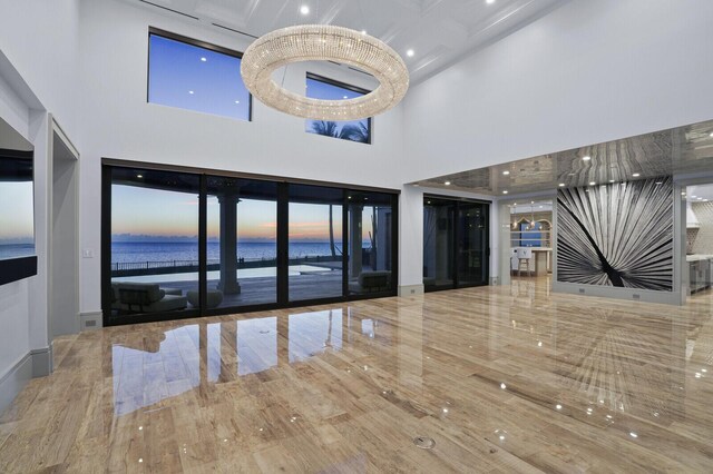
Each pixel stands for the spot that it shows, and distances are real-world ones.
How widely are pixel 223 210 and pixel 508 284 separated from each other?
8975 millimetres

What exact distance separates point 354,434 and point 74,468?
5.69 feet

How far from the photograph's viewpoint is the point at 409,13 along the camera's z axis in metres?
5.68

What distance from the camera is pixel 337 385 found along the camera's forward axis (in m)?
3.14

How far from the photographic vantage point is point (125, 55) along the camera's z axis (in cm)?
540

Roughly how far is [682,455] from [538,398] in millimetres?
917

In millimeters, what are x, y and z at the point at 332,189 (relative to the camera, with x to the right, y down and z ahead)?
(-556, -1098, 7574)

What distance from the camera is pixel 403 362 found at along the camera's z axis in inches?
148

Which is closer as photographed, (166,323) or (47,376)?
(47,376)

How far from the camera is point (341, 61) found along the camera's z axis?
11.3ft

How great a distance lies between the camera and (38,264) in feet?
10.8

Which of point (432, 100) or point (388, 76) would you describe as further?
point (432, 100)

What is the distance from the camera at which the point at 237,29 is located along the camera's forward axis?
6.10m

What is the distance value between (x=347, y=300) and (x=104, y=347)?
454 cm

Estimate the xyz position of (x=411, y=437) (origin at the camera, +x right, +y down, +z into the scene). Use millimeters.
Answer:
(389, 1418, 2303)

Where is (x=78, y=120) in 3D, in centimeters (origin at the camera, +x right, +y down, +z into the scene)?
(-418, -175, 491)

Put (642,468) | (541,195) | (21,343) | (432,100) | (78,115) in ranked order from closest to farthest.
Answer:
(642,468)
(21,343)
(78,115)
(432,100)
(541,195)

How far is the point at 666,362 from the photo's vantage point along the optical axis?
375 centimetres

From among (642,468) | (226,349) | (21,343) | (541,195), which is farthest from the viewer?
(541,195)

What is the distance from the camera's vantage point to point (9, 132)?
104 inches

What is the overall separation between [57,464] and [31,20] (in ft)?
12.2

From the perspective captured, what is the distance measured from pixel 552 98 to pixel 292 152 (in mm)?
4830

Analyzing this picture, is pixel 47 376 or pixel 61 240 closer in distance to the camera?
pixel 47 376
